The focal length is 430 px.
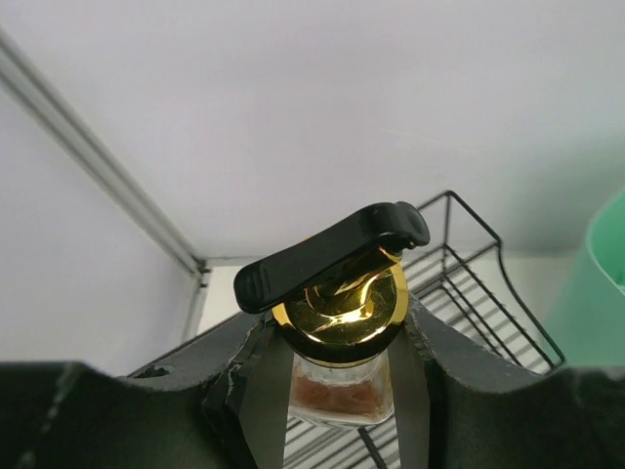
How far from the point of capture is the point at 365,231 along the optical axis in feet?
0.293

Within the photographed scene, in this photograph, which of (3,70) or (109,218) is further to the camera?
(109,218)

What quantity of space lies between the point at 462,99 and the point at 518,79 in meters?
0.059

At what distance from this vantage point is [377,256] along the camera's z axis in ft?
0.317

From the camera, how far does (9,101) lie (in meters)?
0.480

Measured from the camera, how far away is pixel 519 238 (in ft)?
2.150

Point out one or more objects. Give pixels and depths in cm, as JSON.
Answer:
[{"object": "bottle", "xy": [345, 313], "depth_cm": 10.3}]

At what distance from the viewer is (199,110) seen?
1.672 ft

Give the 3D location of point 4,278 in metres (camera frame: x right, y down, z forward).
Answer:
(-0.322, 0.047, 0.466)

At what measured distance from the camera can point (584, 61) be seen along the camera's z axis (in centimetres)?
39.9

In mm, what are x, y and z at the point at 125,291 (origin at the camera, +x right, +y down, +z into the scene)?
(-274, 84, 645)

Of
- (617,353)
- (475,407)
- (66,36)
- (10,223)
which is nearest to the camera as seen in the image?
(475,407)

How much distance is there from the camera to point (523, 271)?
2.136 ft

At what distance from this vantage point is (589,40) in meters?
0.383

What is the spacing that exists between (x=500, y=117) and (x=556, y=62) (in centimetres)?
8.1

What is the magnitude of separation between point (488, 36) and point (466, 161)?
0.170 meters

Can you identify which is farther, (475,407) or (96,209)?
(96,209)

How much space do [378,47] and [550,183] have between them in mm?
307
